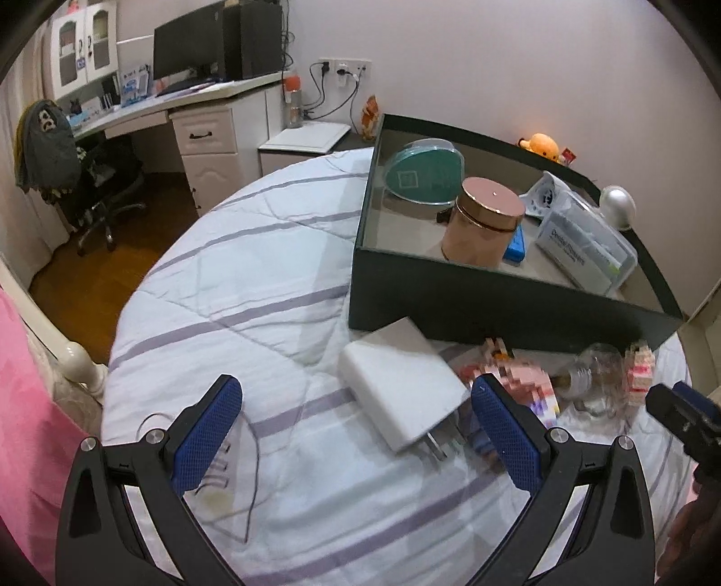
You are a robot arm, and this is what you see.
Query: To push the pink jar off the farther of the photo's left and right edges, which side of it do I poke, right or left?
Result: right
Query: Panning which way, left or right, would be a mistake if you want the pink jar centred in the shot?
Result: left
